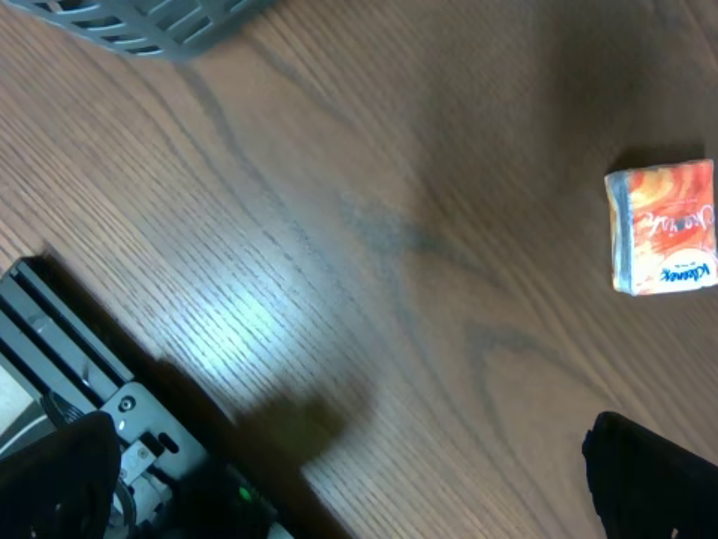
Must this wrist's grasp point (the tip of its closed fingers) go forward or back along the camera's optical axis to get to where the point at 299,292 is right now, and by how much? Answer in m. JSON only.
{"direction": "forward", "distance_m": 0.220}

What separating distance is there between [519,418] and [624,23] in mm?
256

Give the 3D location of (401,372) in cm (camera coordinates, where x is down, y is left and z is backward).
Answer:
(6.7, -2.8, -31.7)

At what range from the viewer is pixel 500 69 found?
0.996 feet

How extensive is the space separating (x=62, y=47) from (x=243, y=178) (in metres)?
0.146

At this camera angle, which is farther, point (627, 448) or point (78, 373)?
point (78, 373)

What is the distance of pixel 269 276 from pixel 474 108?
16.7cm

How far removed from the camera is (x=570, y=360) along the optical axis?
31.4 centimetres

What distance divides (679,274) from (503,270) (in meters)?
0.097

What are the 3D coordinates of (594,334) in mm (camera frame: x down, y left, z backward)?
(42, -151, -313)

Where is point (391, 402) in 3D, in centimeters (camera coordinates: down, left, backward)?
(8.7, -2.1, -31.8)

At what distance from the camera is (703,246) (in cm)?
27.9

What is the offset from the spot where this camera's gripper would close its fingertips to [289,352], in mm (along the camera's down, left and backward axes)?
(20, 42, -222)

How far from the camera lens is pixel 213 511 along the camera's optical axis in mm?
292

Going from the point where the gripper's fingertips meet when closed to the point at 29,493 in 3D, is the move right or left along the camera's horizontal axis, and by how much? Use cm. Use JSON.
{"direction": "left", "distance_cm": 4.5}

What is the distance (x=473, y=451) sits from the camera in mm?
320

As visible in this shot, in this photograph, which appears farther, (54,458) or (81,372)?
(81,372)

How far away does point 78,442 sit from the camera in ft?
0.267

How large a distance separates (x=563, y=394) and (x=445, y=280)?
10.7 centimetres

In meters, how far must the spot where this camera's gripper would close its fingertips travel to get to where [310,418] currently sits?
0.236

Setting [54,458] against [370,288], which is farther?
[370,288]

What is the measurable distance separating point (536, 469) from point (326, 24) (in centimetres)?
31.6

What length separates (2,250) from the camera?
0.317 meters

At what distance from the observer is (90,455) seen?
85 mm

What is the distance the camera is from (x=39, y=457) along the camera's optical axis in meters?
0.072
